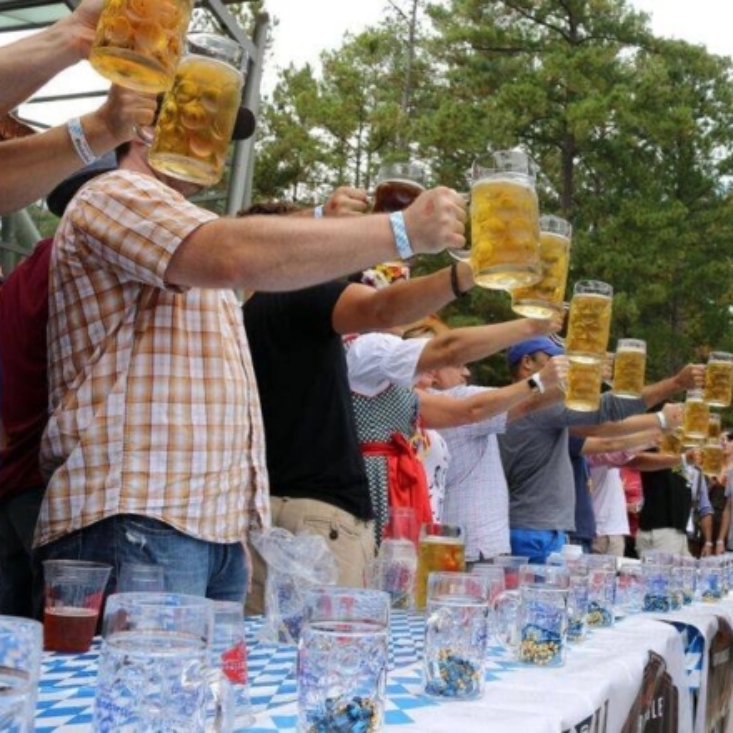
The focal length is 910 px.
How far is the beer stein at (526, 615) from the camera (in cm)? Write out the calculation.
Edges: (531, 564), (531, 665)
Real size ~ 19.4 cm
Size in the image = 665 - 564 = 101 px
Depth = focal length * real size / size in the image = 910 * 19.4 / 101 = 174.8 cm
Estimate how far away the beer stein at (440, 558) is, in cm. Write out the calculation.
Edges: (430, 523), (425, 609)
Real size ~ 20.4 cm
Size in the image = sqrt((430 - 425)**2 + (609 - 523)**2) = 86 px
Depth = focal length * real size / size in the image = 910 * 20.4 / 86 = 215.9 cm
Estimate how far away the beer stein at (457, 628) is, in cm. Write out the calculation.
Edges: (461, 572), (453, 699)
Real size ~ 20.2 cm
Size in the image = sqrt((461 - 453)**2 + (699 - 572)**2) = 127 px
Depth = focal length * real size / size in the image = 910 * 20.2 / 127 = 144.7 cm
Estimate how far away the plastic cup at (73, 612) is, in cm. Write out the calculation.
Edges: (76, 560), (76, 653)
Real size ~ 14.8 cm
Size in the image = 653 - 560 = 93 px
Depth = focal length * real size / size in the image = 910 * 14.8 / 93 = 144.8 cm
